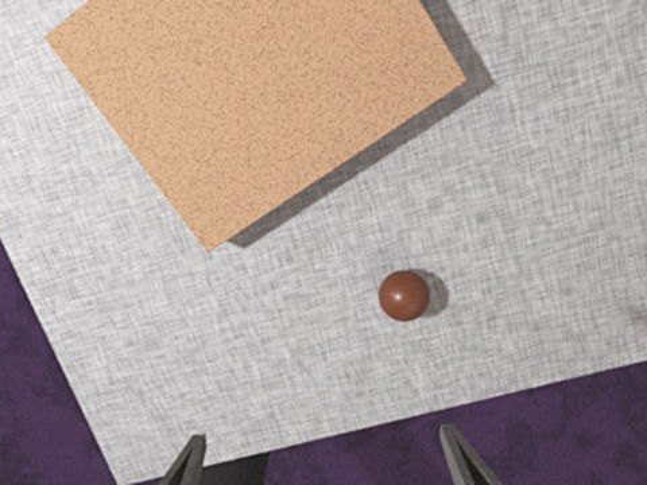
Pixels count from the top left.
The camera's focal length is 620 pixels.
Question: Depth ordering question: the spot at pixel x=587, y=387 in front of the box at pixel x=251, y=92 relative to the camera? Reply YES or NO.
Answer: NO

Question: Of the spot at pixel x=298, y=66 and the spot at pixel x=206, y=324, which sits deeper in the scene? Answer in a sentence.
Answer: It would be the spot at pixel x=206, y=324.

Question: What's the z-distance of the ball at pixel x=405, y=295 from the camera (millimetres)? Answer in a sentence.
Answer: I'd estimate 454 millimetres.

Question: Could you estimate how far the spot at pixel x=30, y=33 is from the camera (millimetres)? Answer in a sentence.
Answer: It's roughly 444 millimetres from the lens.

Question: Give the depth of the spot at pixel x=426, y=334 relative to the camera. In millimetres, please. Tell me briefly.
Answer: Estimated at 504 millimetres.

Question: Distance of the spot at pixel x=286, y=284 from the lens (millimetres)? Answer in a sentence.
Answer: It's roughly 496 millimetres from the lens.

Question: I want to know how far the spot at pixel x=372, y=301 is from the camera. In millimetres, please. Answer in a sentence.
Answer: The depth is 497 millimetres.

